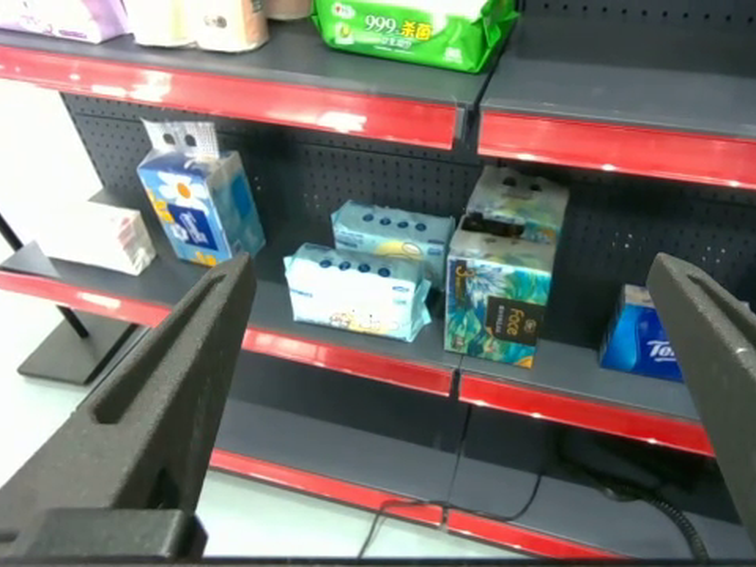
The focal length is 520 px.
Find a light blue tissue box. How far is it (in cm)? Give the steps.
Pixel: (199, 188)
Edges: (160, 217), (250, 188)
Span in the image = √((250 - 160)² + (217 - 188)²) = 95 px
True span ≈ 15.0 cm
Depth = focal length · true span / span in the image = 520 · 15.0 / 95 = 82.1 cm
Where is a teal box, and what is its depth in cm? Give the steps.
Pixel: (500, 266)
Edges: (447, 281), (546, 302)
Span in the image = √((546 - 447)² + (302 - 281)²) = 101 px
True span ≈ 12.6 cm
Depth = focal length · true span / span in the image = 520 · 12.6 / 101 = 64.9 cm
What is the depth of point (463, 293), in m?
0.67
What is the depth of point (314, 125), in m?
0.51
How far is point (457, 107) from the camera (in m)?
0.47
